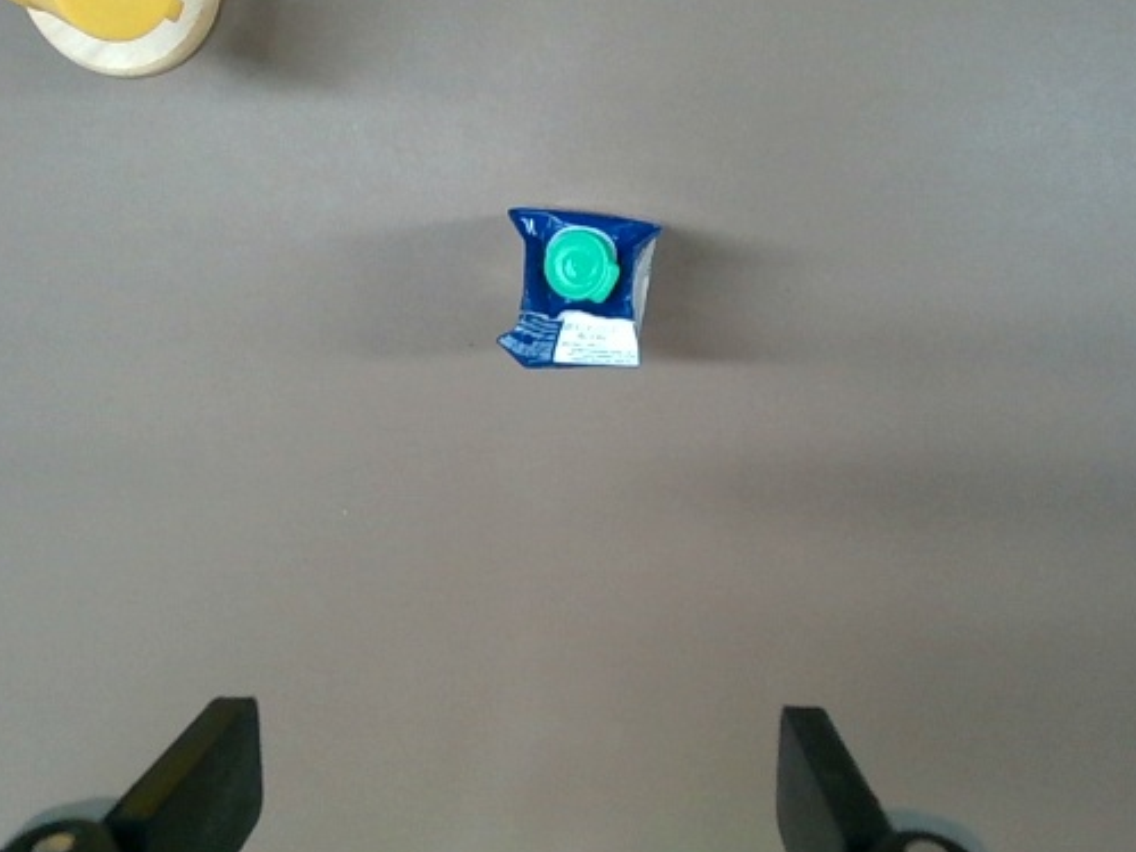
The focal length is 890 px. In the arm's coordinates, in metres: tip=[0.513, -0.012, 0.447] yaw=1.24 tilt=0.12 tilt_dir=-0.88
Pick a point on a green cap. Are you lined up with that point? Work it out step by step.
Green cap: at (581, 269)
Spot straight below the gripper: (602, 388)
Gap right in the picture ≈ -0.001 m
Gap up in the picture ≈ 0.084 m
Picture right, in the arm's axes = (cos(yaw), sin(yaw)) = (cos(1.24), sin(1.24)) = (0.325, 0.946)
Picture up, in the arm's axes = (-sin(yaw), cos(yaw)) = (-0.946, 0.325)
Move = gap right * picture right + gap up * picture up = -0.001 * (0.325, 0.946) + 0.084 * (-0.946, 0.325) = (-0.080, 0.026) m
Goal = tip + move = (0.513, -0.012) + (-0.080, 0.026) = (0.433, 0.014) m
Distance to move = sqrt((-0.080)^2 + 0.026^2) = 0.084 m
Lined up (within 0.02 m)? 0.084 >= 0.02, so no
